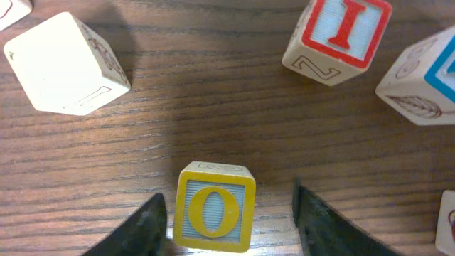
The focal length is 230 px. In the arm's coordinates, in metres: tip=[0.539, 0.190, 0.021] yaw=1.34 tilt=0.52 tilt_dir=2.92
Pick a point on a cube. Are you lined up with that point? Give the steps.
Cube: at (416, 87)
Spot straight below the gripper: (224, 211)
Error right in the picture ≈ 0.080 m
Error up in the picture ≈ 0.051 m
Picture right, in the arm's axes = (cos(yaw), sin(yaw)) = (cos(1.34), sin(1.34)) = (0.229, 0.973)
Picture up, in the arm's axes = (-sin(yaw), cos(yaw)) = (-0.973, 0.229)
Move = error right × picture right + error up × picture up = 0.080 × (0.229, 0.973) + 0.051 × (-0.973, 0.229) = (-0.031, 0.090) m
Goal = tip + move = (0.539, 0.190) + (-0.031, 0.090) = (0.508, 0.280) m
Distance to move = √((-0.031)² + 0.090²) = 0.095 m
Lined up (within 0.02 m)? 0.095 ≥ 0.02, so no
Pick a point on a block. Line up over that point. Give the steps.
Block: at (62, 60)
Spot straight below the gripper: (224, 211)
Error right in the picture ≈ -0.063 m
Error up in the picture ≈ 0.059 m
Picture right, in the arm's axes = (cos(yaw), sin(yaw)) = (cos(1.34), sin(1.34)) = (0.229, 0.973)
Picture up, in the arm's axes = (-sin(yaw), cos(yaw)) = (-0.973, 0.229)
Move = error right × picture right + error up × picture up = -0.063 × (0.229, 0.973) + 0.059 × (-0.973, 0.229) = (-0.072, -0.048) m
Goal = tip + move = (0.539, 0.190) + (-0.072, -0.048) = (0.467, 0.142) m
Distance to move = √((-0.072)² + (-0.048)²) = 0.087 m
Lined up before the move (within 0.02 m)? 0.087 ≥ 0.02, so no
